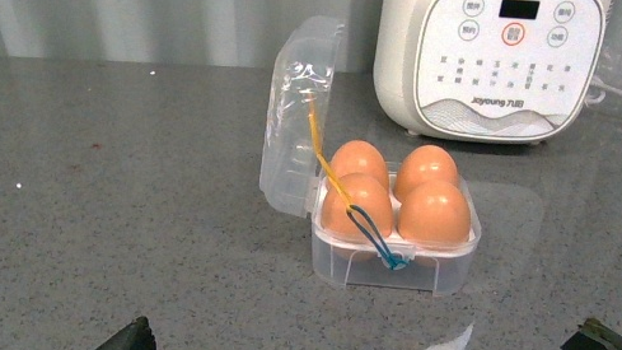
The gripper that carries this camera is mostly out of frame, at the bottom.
Q: In gripper-forward terms, how far away is the box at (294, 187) from the tips (cm)?
A: 18.3
Q: Is the box to your left, gripper-wise?
A: Yes.
